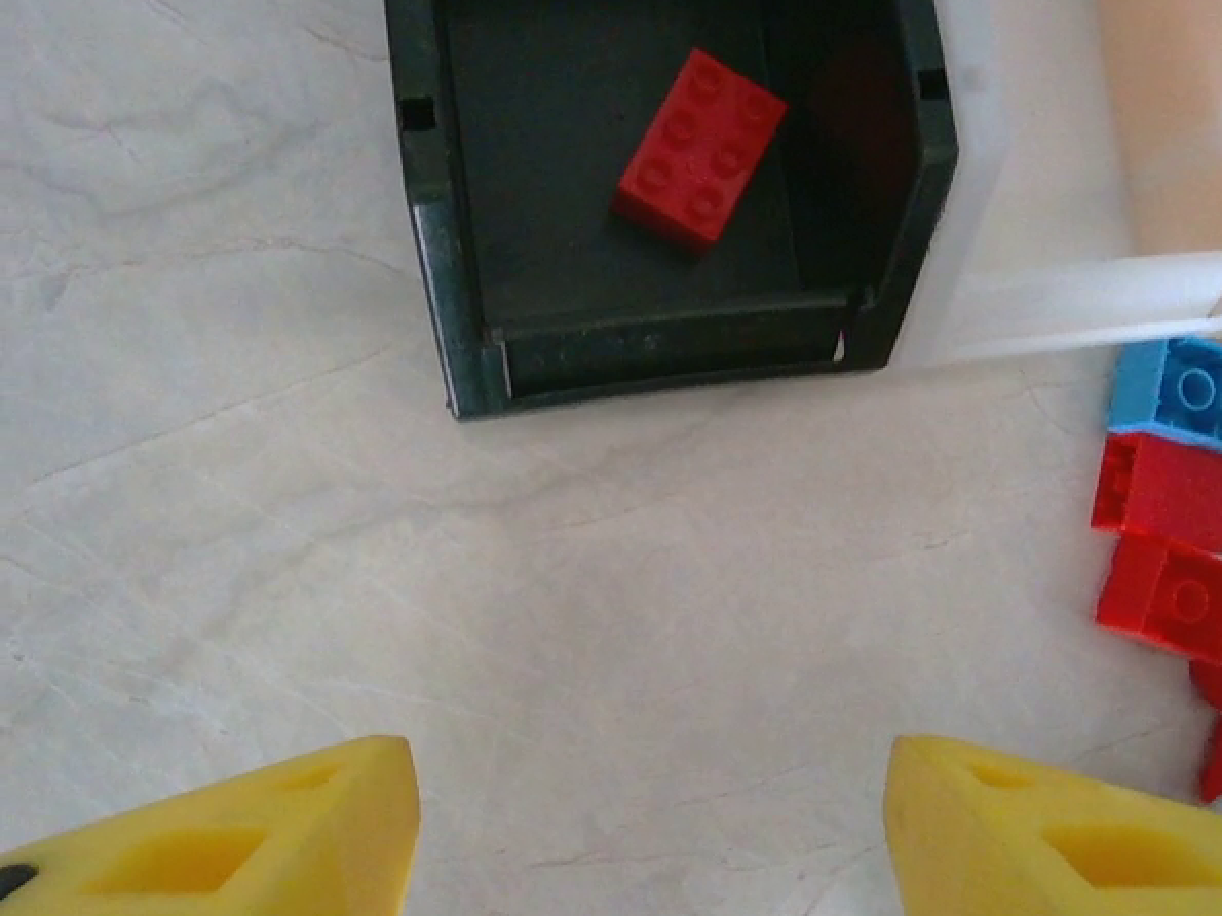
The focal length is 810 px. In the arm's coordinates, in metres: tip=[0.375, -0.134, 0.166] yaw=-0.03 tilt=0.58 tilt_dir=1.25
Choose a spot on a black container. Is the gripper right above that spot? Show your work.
Black container: at (463, 288)
Going straight down, the gripper lands at: (555, 640)
Error right in the picture ≈ -0.026 m
Error up in the picture ≈ 0.084 m
Picture right, in the arm's axes = (cos(yaw), sin(yaw)) = (cos(-0.03), sin(-0.03)) = (1.000, -0.030)
Picture up, in the arm's axes = (-sin(yaw), cos(yaw)) = (0.030, 1.000)
Move = error right × picture right + error up × picture up = -0.026 × (1.000, -0.030) + 0.084 × (0.030, 1.000) = (-0.023, 0.085) m
New position = tip + move = (0.375, -0.134) + (-0.023, 0.085) = (0.352, -0.049) m
Distance to move = √((-0.023)² + 0.085²) = 0.088 m
Lined up (within 0.02 m)? 0.088 ≥ 0.02, so no
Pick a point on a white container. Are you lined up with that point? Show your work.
White container: at (1071, 288)
Going straight down, the gripper lands at: (555, 640)
Error right in the picture ≈ 0.139 m
Error up in the picture ≈ 0.098 m
Picture right, in the arm's axes = (cos(yaw), sin(yaw)) = (cos(-0.03), sin(-0.03)) = (1.000, -0.030)
Picture up, in the arm's axes = (-sin(yaw), cos(yaw)) = (0.030, 1.000)
Move = error right × picture right + error up × picture up = 0.139 × (1.000, -0.030) + 0.098 × (0.030, 1.000) = (0.142, 0.094) m
New position = tip + move = (0.375, -0.134) + (0.142, 0.094) = (0.517, -0.040) m
Distance to move = √(0.142² + 0.094²) = 0.170 m
Lined up (within 0.02 m)? 0.170 ≥ 0.02, so no
